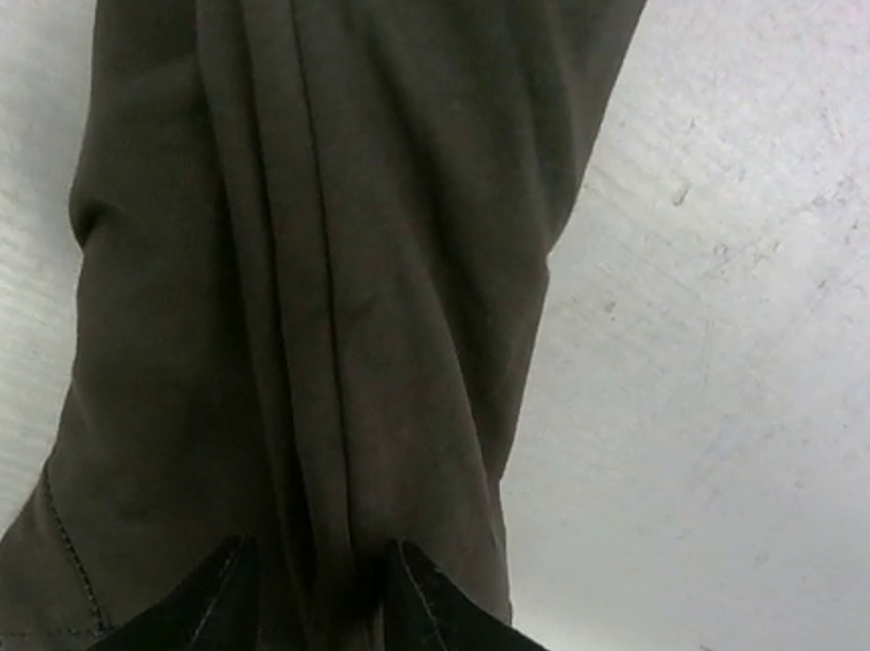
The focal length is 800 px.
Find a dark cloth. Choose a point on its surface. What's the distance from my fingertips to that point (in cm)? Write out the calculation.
Where the fingertips would meet: at (305, 544), depth ≈ 14.9 cm
Dark cloth: at (336, 152), depth ≈ 12.7 cm
Ahead = object depth - fingertip depth = 12.7 - 14.9 = -2.2 cm
Right of the fingertips ≈ 0.5 cm
Down from the fingertips ≈ -6.5 cm
Straight-line distance = √(ahead² + right² + down²) = √((-2.2)² + 0.5² + (-6.5)²) = 6.9 cm
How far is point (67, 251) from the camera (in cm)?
15.4
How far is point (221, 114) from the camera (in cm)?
12.6
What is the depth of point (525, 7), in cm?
12.5
